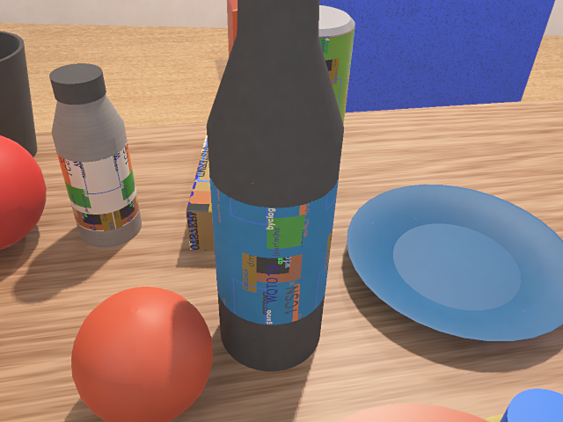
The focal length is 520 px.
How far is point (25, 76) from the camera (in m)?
0.41
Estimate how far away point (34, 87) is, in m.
2.37
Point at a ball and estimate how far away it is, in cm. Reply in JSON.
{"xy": [142, 356], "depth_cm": 22.3}
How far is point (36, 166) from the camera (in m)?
0.35
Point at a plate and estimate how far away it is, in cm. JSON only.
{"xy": [460, 261], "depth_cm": 35.8}
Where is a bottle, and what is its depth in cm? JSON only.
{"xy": [94, 156], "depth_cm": 32.0}
